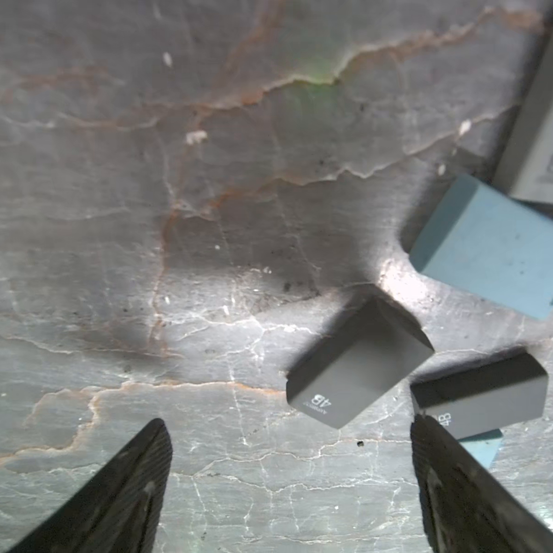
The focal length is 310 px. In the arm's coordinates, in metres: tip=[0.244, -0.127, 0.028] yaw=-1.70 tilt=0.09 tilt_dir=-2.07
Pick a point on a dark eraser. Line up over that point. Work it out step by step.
Dark eraser: pixel (358, 369)
Going straight down, the gripper lands at: (289, 410)
Error right in the image: about 0.021 m
Error up in the image: about 0.017 m
Image right, in the arm's axes = (cos(yaw), sin(yaw)) = (cos(-1.70), sin(-1.70)) = (-0.129, -0.992)
Image up, in the arm's axes = (-sin(yaw), cos(yaw)) = (0.992, -0.129)
Move = error right * image right + error up * image up = 0.021 * (-0.129, -0.992) + 0.017 * (0.992, -0.129) = (0.014, -0.023) m
Target = tip + move = (0.244, -0.127) + (0.014, -0.023) = (0.258, -0.150) m
Length of the move = sqrt(0.014^2 + (-0.023)^2) = 0.027 m
Lined up before the move (within 0.02 m)? 0.027 >= 0.02, so no
